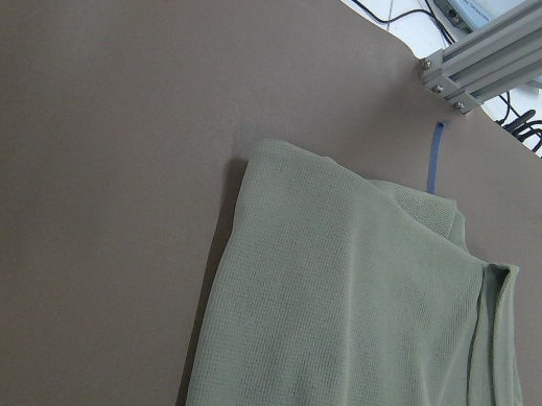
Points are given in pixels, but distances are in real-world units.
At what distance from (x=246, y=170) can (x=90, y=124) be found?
0.351 ft

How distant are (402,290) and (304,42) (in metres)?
0.218

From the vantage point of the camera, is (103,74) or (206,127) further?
(206,127)

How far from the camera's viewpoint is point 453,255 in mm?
439

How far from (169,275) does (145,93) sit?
0.117 m

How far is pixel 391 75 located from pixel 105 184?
0.294 meters

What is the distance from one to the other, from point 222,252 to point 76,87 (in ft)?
0.437

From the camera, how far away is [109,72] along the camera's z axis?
0.977 feet

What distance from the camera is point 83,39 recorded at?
29.4cm

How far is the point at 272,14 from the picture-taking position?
0.391 metres

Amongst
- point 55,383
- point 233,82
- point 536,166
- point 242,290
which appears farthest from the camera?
point 536,166

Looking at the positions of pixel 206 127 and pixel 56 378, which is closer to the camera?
pixel 56 378

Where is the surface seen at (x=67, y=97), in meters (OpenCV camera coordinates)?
(-0.118, -0.061, 0.279)

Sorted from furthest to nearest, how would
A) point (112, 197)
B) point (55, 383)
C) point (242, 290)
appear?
1. point (242, 290)
2. point (112, 197)
3. point (55, 383)

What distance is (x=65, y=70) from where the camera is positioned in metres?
0.282

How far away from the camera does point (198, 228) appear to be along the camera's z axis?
1.000ft

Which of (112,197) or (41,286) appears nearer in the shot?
(41,286)

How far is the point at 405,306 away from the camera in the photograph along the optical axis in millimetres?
389

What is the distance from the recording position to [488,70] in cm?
44.0

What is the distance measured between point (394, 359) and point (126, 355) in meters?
0.203

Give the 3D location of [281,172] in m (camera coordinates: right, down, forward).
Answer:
(0.008, -0.022, 0.354)

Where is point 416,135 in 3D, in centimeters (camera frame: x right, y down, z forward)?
(13.5, -6.3, 45.4)

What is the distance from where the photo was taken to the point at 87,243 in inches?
10.38
